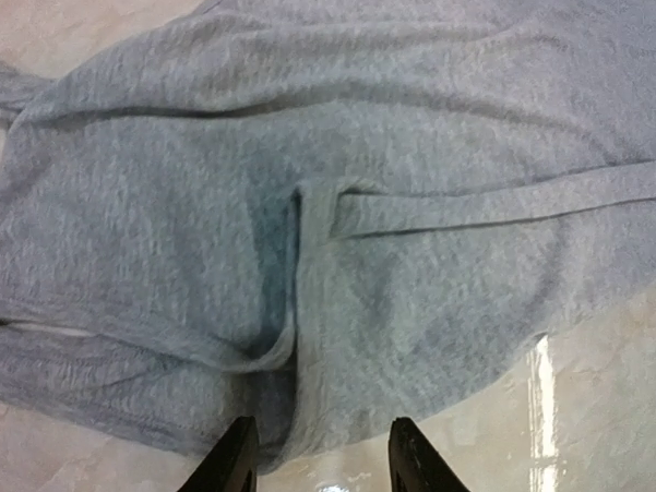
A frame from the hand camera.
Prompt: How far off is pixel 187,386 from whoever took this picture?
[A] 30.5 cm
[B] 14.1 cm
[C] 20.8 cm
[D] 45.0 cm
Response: [B]

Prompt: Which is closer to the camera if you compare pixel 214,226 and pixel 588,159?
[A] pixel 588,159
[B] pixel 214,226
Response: [B]

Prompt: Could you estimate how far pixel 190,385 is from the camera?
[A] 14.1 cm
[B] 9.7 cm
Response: [A]

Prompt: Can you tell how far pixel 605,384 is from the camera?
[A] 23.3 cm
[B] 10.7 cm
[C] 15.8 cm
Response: [C]

